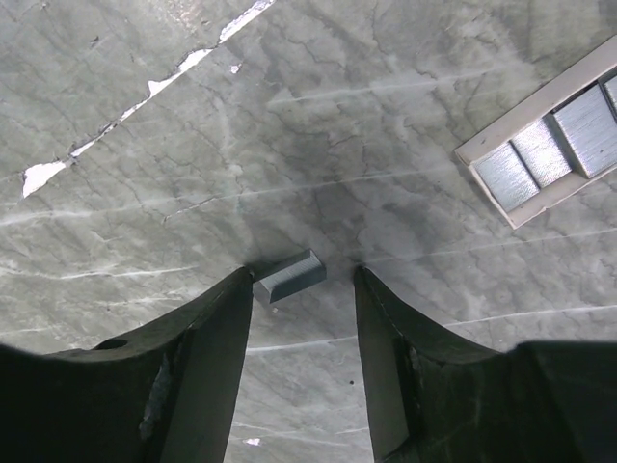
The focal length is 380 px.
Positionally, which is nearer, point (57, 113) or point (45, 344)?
point (57, 113)

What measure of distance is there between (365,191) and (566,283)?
0.093 metres

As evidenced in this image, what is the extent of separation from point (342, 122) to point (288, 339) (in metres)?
0.101

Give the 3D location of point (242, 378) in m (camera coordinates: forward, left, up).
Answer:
(0.188, 0.036, -0.074)

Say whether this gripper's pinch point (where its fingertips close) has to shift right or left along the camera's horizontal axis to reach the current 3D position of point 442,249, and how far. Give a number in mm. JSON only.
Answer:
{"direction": "right", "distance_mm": 53}

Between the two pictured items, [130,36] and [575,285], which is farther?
[575,285]

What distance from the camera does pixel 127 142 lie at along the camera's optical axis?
0.122 meters

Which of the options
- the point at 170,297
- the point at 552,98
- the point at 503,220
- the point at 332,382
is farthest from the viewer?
the point at 332,382

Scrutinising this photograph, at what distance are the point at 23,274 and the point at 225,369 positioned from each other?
0.106 metres

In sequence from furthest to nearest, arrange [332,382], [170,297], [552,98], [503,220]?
[332,382] → [170,297] → [503,220] → [552,98]

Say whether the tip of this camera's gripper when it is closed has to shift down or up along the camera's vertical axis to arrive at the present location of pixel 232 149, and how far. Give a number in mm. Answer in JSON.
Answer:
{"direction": "up", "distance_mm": 44}

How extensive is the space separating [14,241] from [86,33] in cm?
8.8

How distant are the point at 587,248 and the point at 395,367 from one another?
0.114 meters

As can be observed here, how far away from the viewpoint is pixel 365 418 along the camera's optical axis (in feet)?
0.672

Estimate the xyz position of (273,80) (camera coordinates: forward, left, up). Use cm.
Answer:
(11.1, 1.2, 4.3)

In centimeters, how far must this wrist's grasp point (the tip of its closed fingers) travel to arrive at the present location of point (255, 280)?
1.9

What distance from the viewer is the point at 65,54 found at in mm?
108

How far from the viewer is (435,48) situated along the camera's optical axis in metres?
0.105

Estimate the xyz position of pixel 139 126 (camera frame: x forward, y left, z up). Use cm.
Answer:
(11.9, 5.5, 3.2)

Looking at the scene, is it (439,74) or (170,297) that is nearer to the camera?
(439,74)

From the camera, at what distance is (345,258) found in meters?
0.146

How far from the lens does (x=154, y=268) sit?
0.150 metres

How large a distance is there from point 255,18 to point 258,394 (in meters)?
0.171

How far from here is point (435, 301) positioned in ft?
0.516

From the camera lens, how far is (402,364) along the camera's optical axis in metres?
0.066

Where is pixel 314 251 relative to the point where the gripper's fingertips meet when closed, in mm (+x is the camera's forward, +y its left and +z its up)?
(-5, -5, 10)

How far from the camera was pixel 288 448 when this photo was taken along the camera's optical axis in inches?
8.82
